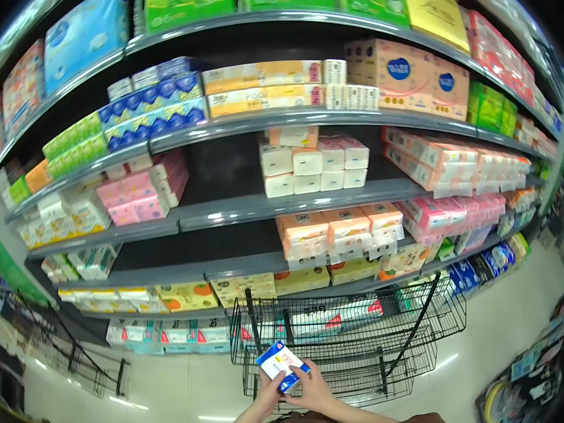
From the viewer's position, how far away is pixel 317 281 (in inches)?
43.83

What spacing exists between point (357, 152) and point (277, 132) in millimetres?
271

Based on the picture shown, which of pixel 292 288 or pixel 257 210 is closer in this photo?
pixel 257 210

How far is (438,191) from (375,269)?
625 millimetres

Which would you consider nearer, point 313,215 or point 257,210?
point 257,210

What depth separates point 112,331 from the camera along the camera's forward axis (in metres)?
1.21

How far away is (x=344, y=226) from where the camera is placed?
0.79 metres

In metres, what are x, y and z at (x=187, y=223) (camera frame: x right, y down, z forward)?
(-0.311, 0.035, 0.664)

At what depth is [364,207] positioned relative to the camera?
0.85m

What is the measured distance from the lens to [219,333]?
4.455 feet

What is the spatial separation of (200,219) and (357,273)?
35.64 inches

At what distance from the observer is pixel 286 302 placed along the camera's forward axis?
144.8 centimetres

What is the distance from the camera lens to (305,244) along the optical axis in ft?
2.58

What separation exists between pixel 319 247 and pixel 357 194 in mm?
254

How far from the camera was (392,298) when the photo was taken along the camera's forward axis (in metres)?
1.61

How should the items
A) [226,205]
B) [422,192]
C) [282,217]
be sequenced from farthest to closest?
[422,192] → [282,217] → [226,205]

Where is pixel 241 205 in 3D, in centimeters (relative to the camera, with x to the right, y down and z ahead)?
(-13.3, -2.0, 71.2)

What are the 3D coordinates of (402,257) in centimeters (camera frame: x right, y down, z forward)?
(70.9, 25.7, 110.9)

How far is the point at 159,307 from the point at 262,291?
24.29 inches

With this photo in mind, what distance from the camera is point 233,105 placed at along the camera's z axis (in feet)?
1.74

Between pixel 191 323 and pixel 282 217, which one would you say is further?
pixel 191 323

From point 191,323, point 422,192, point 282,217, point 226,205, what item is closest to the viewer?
point 226,205

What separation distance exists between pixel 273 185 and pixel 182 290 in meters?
0.72
